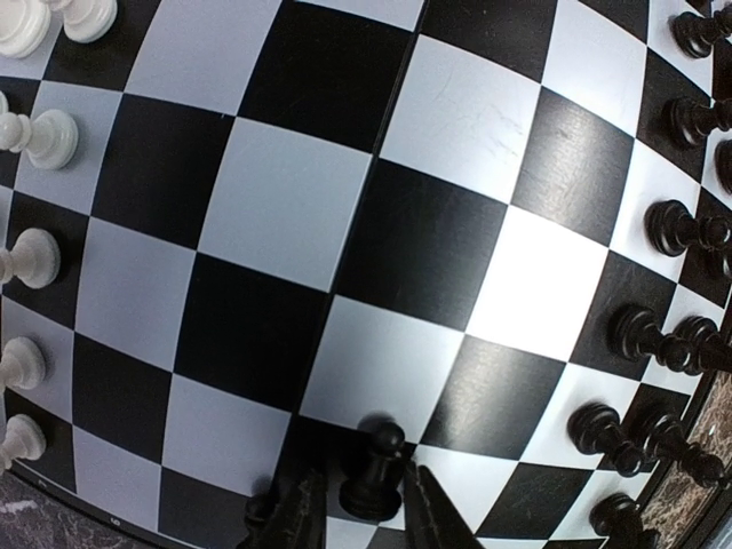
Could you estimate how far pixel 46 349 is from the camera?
0.087 meters

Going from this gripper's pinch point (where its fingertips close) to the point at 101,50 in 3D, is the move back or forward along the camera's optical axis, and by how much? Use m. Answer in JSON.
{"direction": "back", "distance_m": 0.018}

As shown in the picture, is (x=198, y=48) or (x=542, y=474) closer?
(x=198, y=48)

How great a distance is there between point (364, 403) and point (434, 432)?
2.0 centimetres

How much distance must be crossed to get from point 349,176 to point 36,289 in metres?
0.091

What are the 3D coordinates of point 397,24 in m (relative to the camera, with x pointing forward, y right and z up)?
(0.077, 0.010, 0.058)

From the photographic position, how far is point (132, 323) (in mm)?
86

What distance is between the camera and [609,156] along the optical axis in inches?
3.27

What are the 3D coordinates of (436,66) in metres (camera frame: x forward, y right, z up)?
(0.079, 0.018, 0.047)

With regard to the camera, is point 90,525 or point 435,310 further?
point 90,525

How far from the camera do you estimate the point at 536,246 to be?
0.086 m

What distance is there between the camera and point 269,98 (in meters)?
0.079

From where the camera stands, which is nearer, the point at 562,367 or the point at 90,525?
the point at 562,367

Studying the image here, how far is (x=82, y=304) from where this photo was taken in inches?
3.36

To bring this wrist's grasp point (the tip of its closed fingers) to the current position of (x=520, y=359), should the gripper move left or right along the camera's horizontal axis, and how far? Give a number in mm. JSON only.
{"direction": "right", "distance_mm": 39}

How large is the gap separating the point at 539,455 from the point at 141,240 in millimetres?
120

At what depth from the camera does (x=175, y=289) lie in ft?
0.280

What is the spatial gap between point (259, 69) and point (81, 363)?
0.089m

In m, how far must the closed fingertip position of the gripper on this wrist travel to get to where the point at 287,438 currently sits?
0.024

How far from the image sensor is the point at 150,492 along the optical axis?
95mm

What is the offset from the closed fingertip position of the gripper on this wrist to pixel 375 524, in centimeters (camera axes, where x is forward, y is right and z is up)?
(0.6, 0.3, -1.8)

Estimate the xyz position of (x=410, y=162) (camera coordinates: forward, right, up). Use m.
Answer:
(0.083, 0.012, 0.025)

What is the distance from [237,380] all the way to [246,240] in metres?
0.034

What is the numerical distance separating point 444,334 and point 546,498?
2.72 inches

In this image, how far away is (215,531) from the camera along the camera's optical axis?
98 mm
